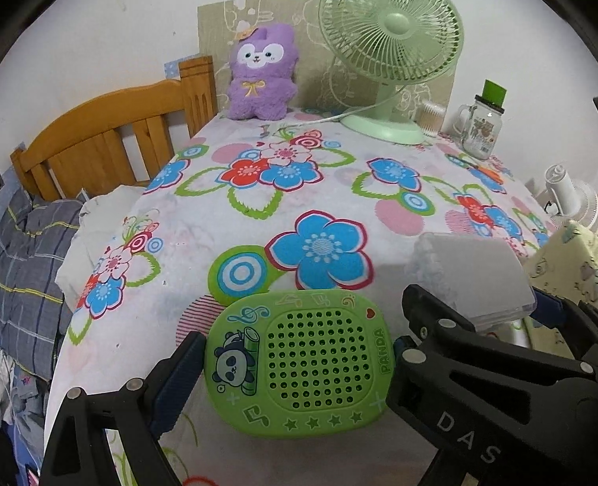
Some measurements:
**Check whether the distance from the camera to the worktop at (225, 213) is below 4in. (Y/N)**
N.

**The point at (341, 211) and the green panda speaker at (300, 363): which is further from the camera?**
The point at (341, 211).

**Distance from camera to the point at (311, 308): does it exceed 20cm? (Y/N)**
N.

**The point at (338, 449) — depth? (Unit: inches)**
About 3.8in.

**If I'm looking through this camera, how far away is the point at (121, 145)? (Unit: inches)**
About 20.6in.

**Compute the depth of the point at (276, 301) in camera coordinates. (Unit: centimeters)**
About 11.9cm.

